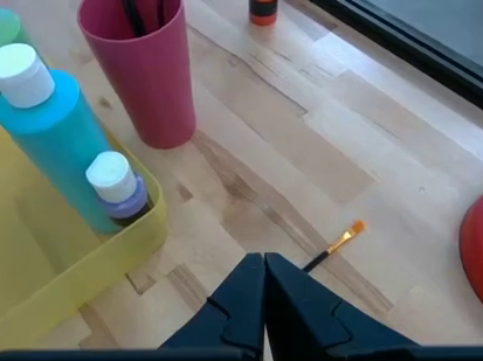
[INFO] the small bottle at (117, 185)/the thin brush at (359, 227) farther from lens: The thin brush.
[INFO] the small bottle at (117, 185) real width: 2.7 cm.
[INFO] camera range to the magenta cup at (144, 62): 27.1 cm.
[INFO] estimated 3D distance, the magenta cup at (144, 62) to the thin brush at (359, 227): 21.1 cm.
